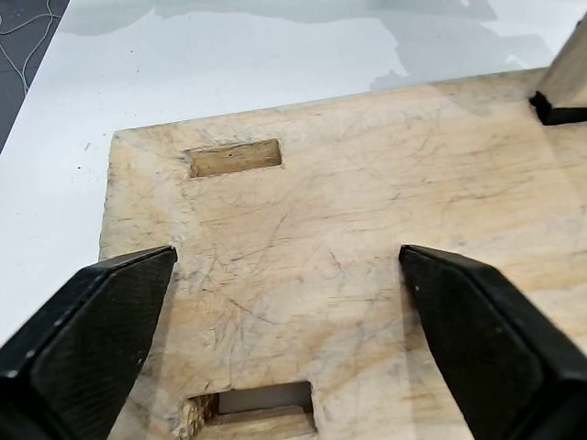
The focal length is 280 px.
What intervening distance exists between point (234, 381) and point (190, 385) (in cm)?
1.3

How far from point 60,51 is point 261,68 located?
14.3 centimetres

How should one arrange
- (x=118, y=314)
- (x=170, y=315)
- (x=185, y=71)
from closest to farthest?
(x=118, y=314), (x=170, y=315), (x=185, y=71)

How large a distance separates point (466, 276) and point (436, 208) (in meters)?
0.045

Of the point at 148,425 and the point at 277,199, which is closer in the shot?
the point at 148,425

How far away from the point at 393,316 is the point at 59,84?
23.2cm

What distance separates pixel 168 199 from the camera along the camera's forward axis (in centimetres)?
10.8

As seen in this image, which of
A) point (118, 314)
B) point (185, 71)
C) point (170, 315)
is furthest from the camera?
point (185, 71)

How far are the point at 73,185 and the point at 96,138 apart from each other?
31mm

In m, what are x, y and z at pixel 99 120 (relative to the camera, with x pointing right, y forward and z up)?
(-0.109, 0.160, 0.067)

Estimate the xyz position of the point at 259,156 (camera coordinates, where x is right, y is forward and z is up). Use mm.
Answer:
(-14, 118, 35)

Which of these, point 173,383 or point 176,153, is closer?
point 173,383

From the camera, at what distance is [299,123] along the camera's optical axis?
117 mm

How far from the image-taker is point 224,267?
97 millimetres

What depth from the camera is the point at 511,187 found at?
10.4 cm

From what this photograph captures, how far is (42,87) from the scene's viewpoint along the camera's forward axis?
6.88 inches

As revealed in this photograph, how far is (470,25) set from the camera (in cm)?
17.1

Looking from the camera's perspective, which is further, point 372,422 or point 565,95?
point 565,95

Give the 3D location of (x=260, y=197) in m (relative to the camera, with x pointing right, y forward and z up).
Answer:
(-0.011, 0.106, 0.015)

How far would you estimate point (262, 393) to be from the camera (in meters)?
0.087

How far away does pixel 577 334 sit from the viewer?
0.086 metres

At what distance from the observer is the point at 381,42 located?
17.1 centimetres

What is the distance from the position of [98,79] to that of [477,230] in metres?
0.222
